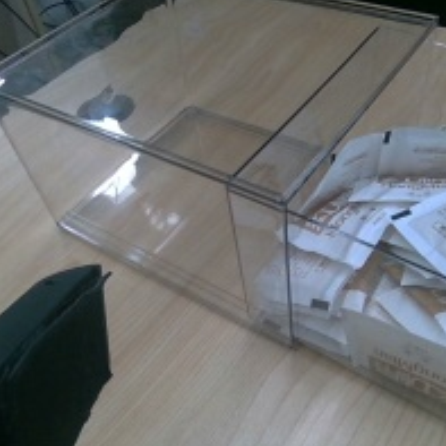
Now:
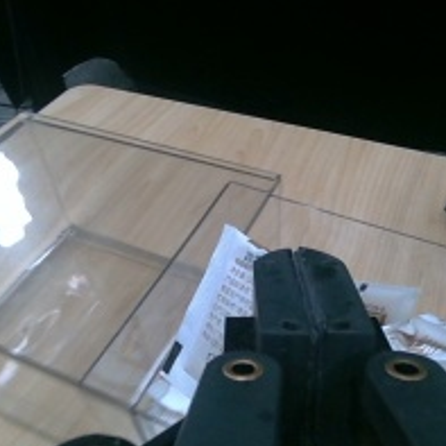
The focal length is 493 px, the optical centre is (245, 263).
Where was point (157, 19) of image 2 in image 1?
out of view
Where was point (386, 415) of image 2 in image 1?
on the gripper
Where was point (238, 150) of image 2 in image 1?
hidden
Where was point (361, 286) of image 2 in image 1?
out of view
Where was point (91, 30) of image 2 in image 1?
out of view
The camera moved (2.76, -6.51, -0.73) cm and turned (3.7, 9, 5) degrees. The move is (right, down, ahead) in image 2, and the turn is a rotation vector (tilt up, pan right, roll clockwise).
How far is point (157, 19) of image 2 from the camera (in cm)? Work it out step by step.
In image 1: out of view, so can't triangulate
Estimated depth ≈ 113.4 cm
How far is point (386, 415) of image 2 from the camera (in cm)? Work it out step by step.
In image 1: it moves with the camera, so can't triangulate
Estimated depth ≈ 6.5 cm
